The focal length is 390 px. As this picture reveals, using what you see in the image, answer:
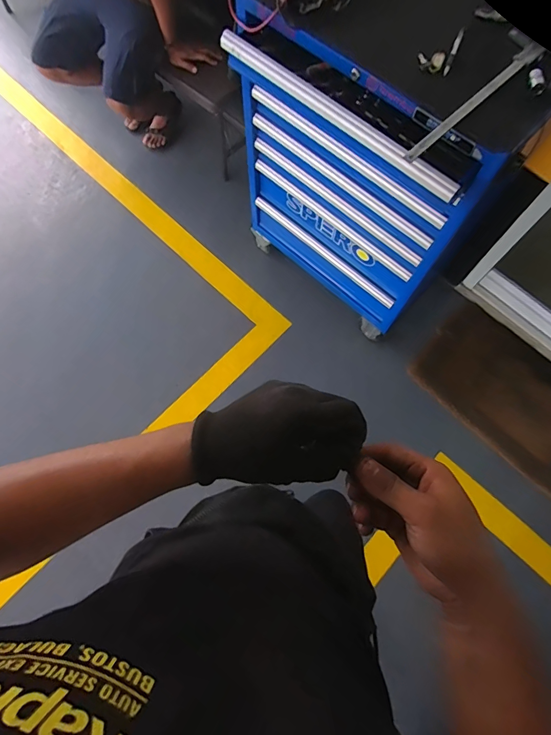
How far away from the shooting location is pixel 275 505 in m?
0.564

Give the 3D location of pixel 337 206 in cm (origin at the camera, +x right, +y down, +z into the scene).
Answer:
(18.2, -47.0, 114.6)

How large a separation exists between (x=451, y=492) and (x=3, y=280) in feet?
6.080

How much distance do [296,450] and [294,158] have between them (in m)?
1.035

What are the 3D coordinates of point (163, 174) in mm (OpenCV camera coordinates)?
(-505, -871, 1766)

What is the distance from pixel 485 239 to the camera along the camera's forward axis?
1408 mm

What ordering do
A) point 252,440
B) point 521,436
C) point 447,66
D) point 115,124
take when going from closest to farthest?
point 252,440 < point 447,66 < point 521,436 < point 115,124

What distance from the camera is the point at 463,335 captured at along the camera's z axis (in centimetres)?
155.9

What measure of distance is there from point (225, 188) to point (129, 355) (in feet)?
2.719

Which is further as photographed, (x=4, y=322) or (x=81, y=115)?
(x=81, y=115)

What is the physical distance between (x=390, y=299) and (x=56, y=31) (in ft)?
4.641

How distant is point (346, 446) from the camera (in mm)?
318

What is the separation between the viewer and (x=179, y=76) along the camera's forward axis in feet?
4.564

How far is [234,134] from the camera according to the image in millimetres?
1575

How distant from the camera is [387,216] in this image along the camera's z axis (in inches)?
40.10

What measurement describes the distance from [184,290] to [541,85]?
127.3 centimetres

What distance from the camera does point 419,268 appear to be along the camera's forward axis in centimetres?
101.7

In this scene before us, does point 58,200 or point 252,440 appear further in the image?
point 58,200

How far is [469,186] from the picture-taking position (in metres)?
0.741

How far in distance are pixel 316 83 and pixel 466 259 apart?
3.101 ft

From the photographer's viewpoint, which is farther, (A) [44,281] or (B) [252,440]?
(A) [44,281]

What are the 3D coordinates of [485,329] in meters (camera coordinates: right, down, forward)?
(0.834, -0.152, 1.554)

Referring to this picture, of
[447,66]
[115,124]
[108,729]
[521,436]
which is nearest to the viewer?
[108,729]
